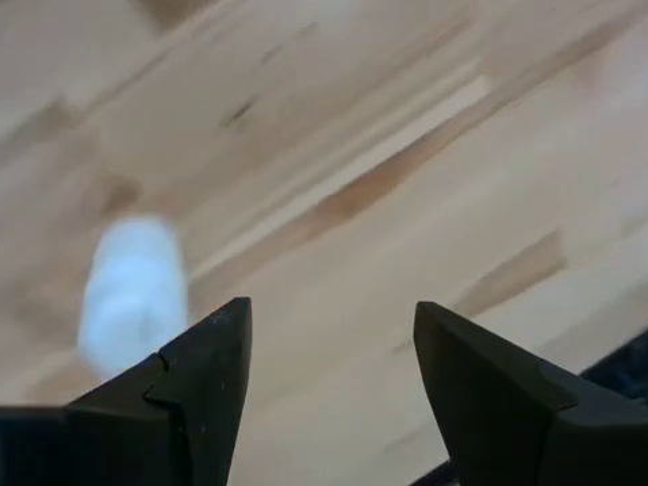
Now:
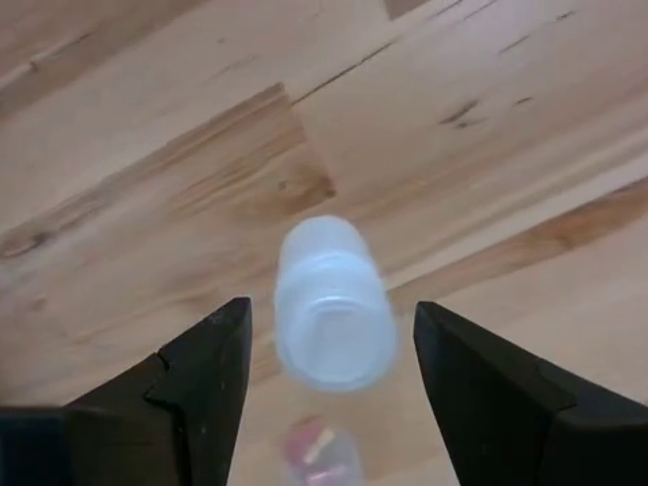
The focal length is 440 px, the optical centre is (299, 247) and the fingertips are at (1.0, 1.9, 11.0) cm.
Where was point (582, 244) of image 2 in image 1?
[358, 211]
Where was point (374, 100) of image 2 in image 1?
[156, 111]
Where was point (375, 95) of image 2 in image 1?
[156, 106]
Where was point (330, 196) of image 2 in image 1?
[134, 200]
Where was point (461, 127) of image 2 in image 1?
[241, 127]
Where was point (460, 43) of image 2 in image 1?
[227, 52]
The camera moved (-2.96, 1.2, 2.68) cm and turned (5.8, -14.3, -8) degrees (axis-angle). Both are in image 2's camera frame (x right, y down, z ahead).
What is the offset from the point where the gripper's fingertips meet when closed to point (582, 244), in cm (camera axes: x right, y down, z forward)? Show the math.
Match in image 1: (358, 211)
Lens distortion: small
Corrected for the turn = (358, 211) rotated by (-5.8, 14.3, 8) degrees = (477, 272)
Parallax in x = 477 - 582 = -105 px
Pixels from centre = 477 - 299 = 178 px
Depth = (focal length · move right - pixels from centre · move ahead) / parallax = (440 · (-2.96) - 178 · 2.68) / (-105) = (-1302.4 - 477.04) / (-105) = -1779.44 / (-105) = 16.9 cm
Right of the camera ≈ 11.0 cm
Down from the camera ≈ -0.1 cm
Offset = (right, down, depth) - fingertips = (11.0, -0.1, 16.9) - (1.0, 1.9, 11.0) = (10.0, -2.0, 5.9) cm
Would the fingertips close on that exact spot? no
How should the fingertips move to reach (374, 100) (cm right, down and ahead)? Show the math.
Match in image 1: (156, 111)
Lens distortion: small
Corrected for the turn = (156, 111) rotated by (-5.8, 14.3, 8) degrees = (288, 153)
Parallax in x = 288 - 374 = -86 px
Pixels from centre = 288 - 299 = -11 px
Depth = (focal length · move right - pixels from centre · move ahead) / parallax = (440 · (-2.96) - (-11) · 2.68) / (-86) = (-1302.4 - (-29.48)) / (-86) = -1272.92 / (-86) = 14.8 cm
Right of the camera = (x - centre x) · depth / focal length = (374 - 299) · 14.8 / 440 = 2.5 cm
Down from the camera = (y - centre y) · depth / focal length = (100 - 247) · 14.8 / 440 = -4.9 cm
Offset = (right, down, depth) - fingertips = (2.5, -4.9, 14.8) - (1.0, 1.9, 11.0) = (1.5, -6.8, 3.8) cm
Would the fingertips close on that exact spot? no
